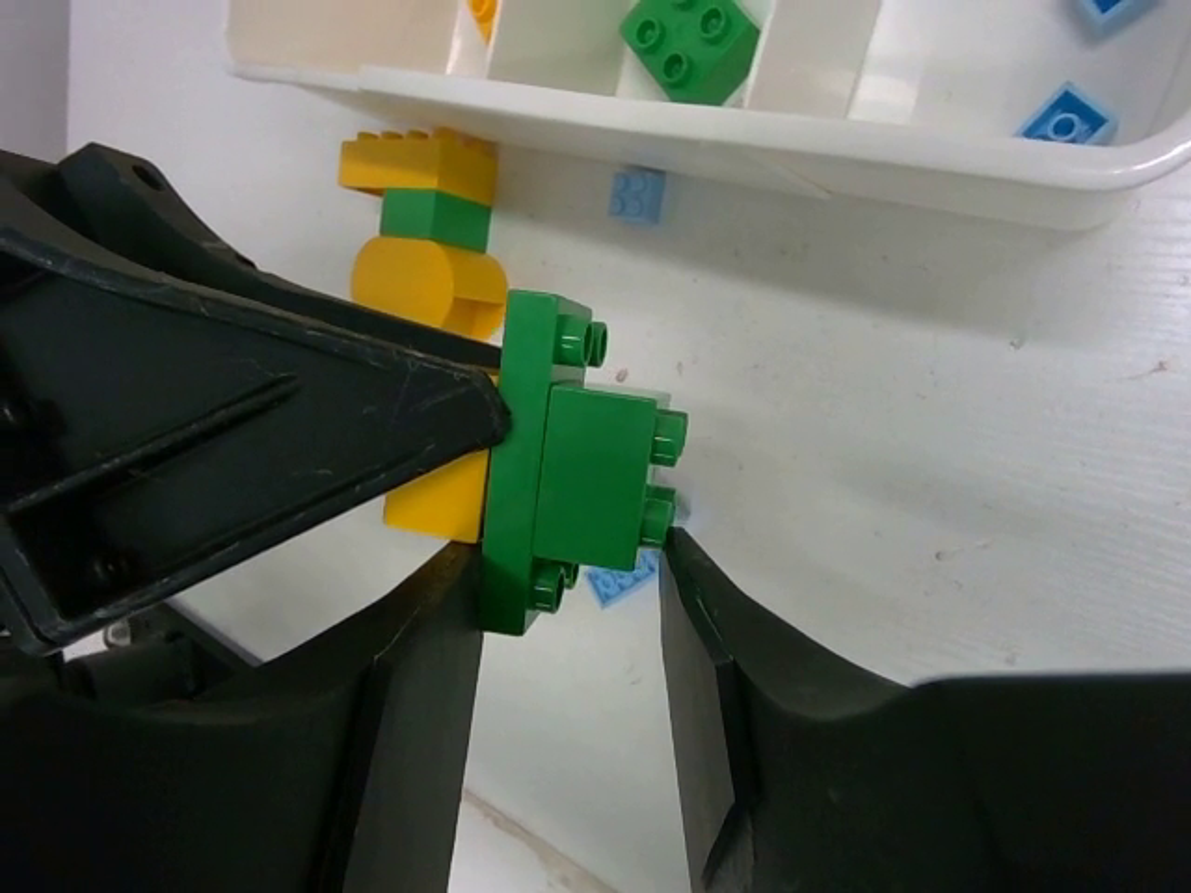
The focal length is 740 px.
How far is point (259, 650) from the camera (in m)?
0.432
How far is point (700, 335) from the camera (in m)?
0.255
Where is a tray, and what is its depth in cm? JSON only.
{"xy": [745, 133], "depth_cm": 14.3}
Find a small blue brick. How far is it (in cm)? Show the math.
Pixel: (639, 196)
Endpoints: (611, 192), (663, 199)
Size in pixels = √((663 − 611)² + (199 − 192)²) = 52 px
Actual size ≈ 1.9 cm
Depth = focal length × actual size ÷ size in pixels = 740 × 1.9 ÷ 52 = 27.0 cm
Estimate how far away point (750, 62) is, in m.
0.226
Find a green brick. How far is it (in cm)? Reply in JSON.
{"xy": [695, 41], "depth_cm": 22.2}
